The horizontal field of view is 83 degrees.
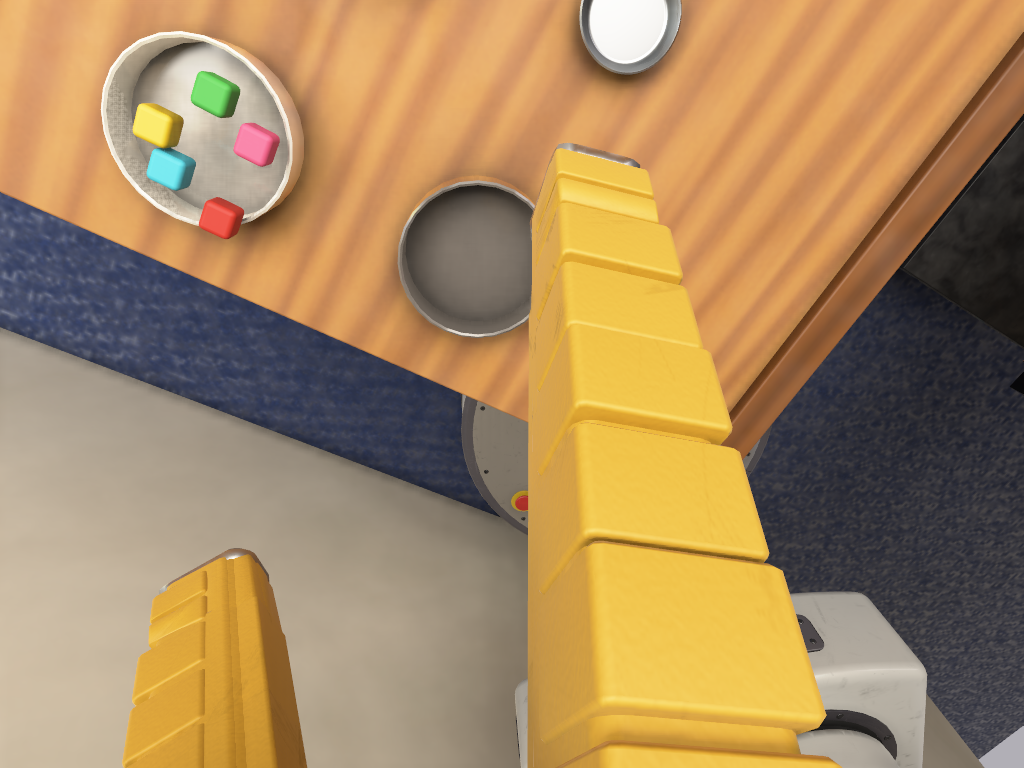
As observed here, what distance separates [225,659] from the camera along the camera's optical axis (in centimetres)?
10.5

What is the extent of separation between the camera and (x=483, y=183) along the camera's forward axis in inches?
12.89

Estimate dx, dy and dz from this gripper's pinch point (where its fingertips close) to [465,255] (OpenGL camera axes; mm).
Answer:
(-26, 109, -232)

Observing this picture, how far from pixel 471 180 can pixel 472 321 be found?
3.75 inches

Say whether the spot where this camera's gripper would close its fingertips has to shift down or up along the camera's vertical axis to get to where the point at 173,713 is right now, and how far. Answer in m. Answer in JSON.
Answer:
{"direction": "down", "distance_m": 0.029}

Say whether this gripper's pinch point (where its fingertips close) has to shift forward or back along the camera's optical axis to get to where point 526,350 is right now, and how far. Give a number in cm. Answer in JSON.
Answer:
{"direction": "forward", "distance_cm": 26.7}

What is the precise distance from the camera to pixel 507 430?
1011 mm

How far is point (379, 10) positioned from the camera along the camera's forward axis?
31.2 cm

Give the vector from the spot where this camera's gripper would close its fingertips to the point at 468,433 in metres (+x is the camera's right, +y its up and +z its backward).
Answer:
(-0.072, -0.061, -0.870)

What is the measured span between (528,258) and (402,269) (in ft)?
0.271

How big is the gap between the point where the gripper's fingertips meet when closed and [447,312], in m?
0.261

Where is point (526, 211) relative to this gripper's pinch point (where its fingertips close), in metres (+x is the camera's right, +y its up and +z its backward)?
(0.013, 0.134, -0.222)

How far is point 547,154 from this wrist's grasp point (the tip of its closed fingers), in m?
0.270

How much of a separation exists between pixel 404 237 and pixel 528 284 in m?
0.089

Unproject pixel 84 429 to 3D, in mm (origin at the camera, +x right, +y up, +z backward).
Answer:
(-744, -79, -1002)

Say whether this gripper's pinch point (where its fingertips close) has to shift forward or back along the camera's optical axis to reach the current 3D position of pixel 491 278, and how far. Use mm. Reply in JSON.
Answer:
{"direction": "forward", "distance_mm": 239}

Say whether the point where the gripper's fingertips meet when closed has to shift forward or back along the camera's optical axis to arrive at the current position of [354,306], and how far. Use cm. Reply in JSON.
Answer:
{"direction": "forward", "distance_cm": 24.4}

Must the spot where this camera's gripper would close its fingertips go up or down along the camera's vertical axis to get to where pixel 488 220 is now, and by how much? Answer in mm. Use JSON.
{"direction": "up", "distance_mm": 129}

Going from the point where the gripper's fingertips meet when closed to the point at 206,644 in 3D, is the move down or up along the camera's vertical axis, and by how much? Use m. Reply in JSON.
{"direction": "down", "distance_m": 0.024}

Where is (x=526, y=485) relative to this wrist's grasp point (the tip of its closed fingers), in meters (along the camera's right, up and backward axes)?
(0.031, -0.162, -0.928)
